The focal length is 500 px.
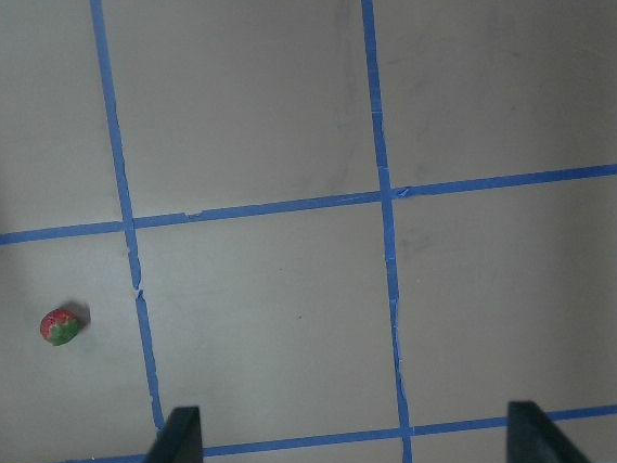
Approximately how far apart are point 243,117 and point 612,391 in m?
0.445

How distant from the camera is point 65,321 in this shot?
1.525ft

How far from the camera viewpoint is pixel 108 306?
1.592ft

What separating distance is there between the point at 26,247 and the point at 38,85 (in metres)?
0.152

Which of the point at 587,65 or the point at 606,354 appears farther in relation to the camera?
the point at 606,354

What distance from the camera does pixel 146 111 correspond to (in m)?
0.462

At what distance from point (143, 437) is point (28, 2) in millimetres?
422

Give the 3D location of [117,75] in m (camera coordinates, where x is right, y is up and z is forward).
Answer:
(-0.173, 0.141, 0.458)

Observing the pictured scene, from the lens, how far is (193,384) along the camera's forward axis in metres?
0.494

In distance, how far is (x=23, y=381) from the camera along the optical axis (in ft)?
1.627

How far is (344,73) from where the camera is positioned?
0.455 m

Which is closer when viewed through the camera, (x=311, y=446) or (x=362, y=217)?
(x=362, y=217)

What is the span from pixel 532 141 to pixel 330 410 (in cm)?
32.1

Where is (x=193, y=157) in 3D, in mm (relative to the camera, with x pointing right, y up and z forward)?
(-106, 68, 467)

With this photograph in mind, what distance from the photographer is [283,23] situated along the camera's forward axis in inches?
17.73

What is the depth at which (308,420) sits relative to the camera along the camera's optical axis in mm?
498

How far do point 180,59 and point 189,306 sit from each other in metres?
0.229

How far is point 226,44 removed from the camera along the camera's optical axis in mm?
453

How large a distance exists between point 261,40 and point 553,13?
26.1 centimetres

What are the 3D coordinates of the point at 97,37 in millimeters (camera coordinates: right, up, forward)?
(-190, 174, 454)
